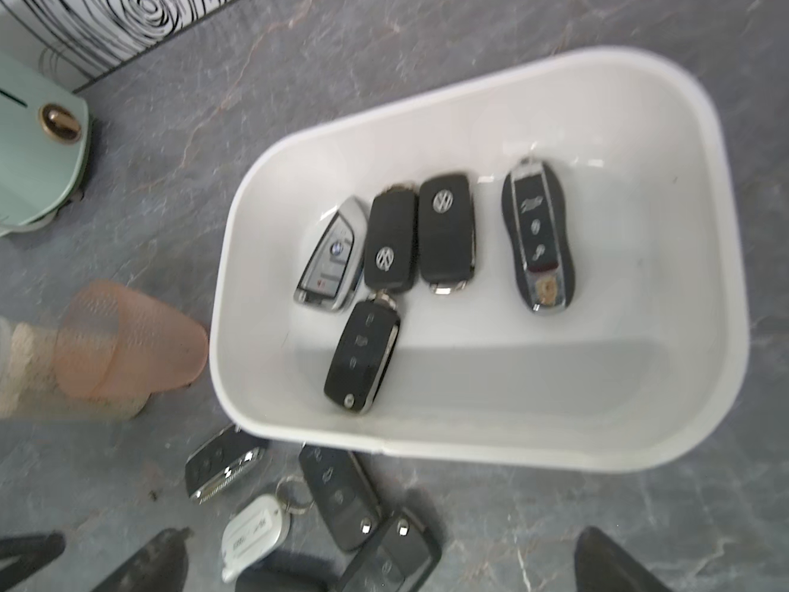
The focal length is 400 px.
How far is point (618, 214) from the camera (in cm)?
21.1
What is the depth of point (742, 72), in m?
0.203
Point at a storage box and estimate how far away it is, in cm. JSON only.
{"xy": [718, 324], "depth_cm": 13.9}
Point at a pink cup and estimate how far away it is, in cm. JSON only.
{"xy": [133, 345], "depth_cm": 26.0}
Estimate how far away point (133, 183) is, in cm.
42.7
